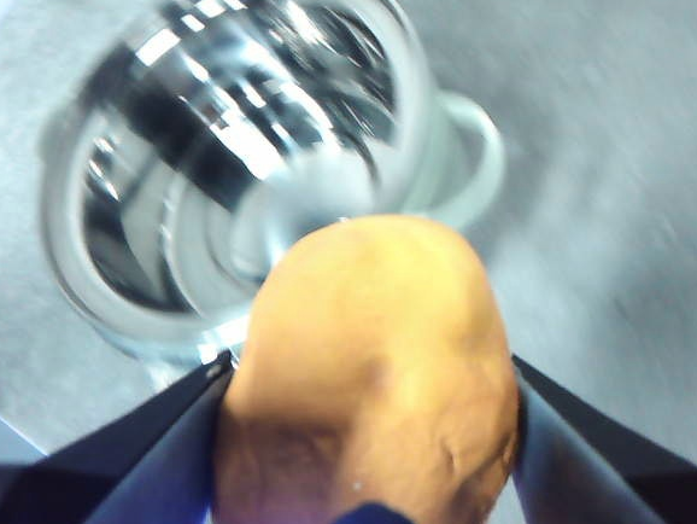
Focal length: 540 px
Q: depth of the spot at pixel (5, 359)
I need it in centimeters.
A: I'd say 48.3 centimeters.
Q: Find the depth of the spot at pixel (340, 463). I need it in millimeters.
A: The spot at pixel (340, 463) sits about 86 millimeters away.
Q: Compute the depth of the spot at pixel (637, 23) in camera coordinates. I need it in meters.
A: Around 0.385 meters.
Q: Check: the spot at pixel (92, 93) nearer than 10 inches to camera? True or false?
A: False
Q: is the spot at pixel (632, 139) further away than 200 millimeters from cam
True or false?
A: True
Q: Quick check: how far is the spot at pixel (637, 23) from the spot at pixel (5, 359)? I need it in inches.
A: It comes to 22.6 inches.
